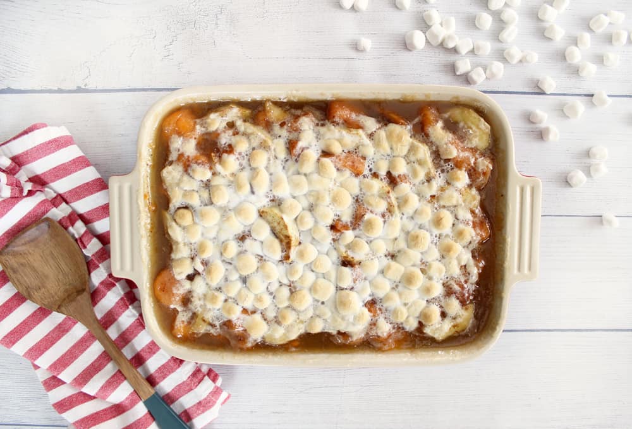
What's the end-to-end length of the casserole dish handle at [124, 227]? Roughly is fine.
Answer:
4 inches
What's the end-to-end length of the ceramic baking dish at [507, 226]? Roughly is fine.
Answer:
15 inches
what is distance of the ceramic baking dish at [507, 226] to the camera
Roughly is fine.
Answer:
25 inches
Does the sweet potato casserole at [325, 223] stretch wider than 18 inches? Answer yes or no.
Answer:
no
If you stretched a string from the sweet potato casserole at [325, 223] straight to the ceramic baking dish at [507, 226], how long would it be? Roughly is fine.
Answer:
6 inches
